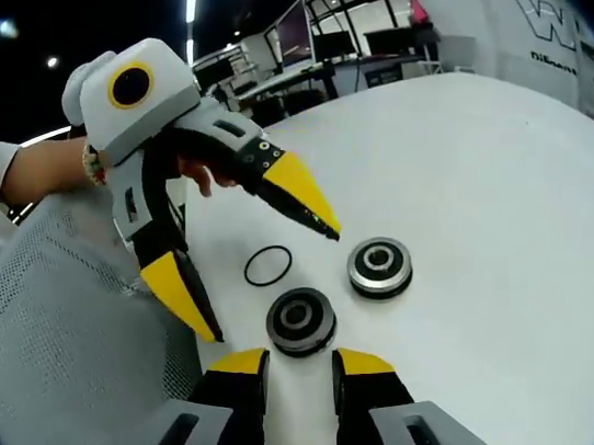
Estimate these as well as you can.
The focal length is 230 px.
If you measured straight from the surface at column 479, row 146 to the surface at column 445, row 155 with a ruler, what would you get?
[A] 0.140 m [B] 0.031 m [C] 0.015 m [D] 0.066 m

[D]

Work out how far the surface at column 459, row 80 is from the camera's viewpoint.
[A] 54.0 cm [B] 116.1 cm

[A]

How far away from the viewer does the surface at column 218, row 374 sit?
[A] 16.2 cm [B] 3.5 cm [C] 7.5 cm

[C]

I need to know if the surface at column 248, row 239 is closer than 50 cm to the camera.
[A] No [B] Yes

[B]

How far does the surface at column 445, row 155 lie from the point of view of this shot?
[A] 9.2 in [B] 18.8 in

[A]

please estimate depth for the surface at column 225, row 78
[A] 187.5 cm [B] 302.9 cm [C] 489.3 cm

[B]

